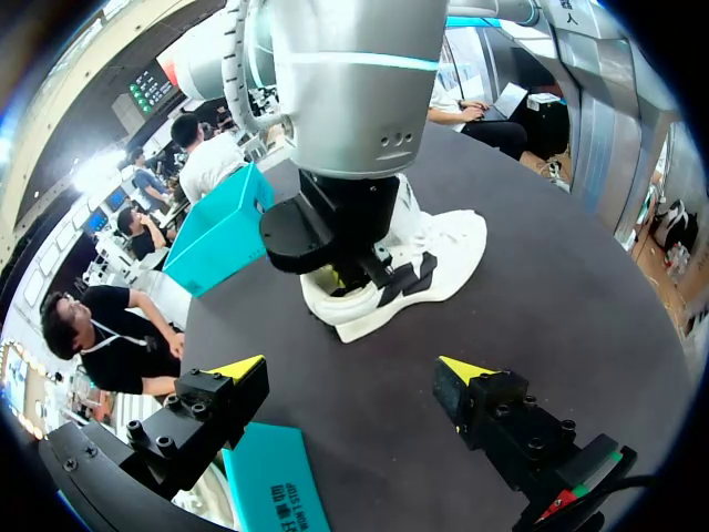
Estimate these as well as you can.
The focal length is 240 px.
- How far back from the lens is the point at 510,160 (m)?
= 0.441
- What's the depth to the point at 305,113 (m)?
= 0.101
- The point at 440,308 or the point at 328,92, farther from camera?
= point at 440,308
- dist the point at 440,308 to the point at 305,113 (m)?
= 0.293
- Determine whether the point at 399,328 is positioned farther from the camera than the point at 503,337. Return a boolean.
= True
- Estimate how far from the lens the point at 352,377 is. Report lengths in m.
= 0.301
- How far do you reckon the point at 399,328 is from the point at 328,92 (m)?
= 0.296
